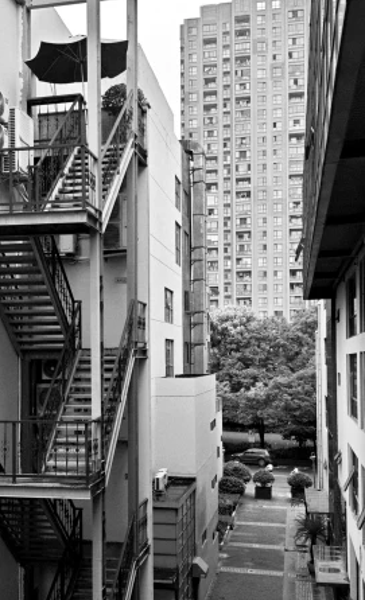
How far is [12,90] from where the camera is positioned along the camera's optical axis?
10.8m

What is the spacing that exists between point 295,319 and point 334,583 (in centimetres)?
4380

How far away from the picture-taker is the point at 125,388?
9943 mm

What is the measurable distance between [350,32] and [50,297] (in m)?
6.11

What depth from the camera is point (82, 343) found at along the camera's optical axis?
11.8 m

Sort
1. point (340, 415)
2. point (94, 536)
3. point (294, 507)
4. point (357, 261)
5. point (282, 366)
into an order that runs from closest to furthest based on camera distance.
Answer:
point (94, 536), point (357, 261), point (340, 415), point (294, 507), point (282, 366)

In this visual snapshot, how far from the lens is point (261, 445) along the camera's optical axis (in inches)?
2113

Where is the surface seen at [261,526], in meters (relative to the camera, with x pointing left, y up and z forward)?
(-4.17, -11.92, 32.84)

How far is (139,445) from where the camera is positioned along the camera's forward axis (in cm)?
1111

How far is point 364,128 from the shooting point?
307 inches

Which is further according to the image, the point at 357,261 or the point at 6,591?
the point at 357,261

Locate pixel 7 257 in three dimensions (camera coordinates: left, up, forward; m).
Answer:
(2.42, 0.57, 8.98)

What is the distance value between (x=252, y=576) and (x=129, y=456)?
17285mm

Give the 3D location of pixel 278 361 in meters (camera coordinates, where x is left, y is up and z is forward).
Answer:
(-8.60, -5.58, 57.53)

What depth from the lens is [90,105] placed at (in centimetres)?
843

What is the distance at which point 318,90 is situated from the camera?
9.20 metres

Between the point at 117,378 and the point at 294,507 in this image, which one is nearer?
the point at 117,378

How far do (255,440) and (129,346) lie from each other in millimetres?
49614

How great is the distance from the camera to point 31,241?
8.67m

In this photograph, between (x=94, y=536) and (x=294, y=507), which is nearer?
(x=94, y=536)

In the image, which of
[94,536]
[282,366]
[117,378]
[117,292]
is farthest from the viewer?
[282,366]

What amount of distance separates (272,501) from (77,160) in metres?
32.7

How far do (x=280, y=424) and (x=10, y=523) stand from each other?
42521 mm
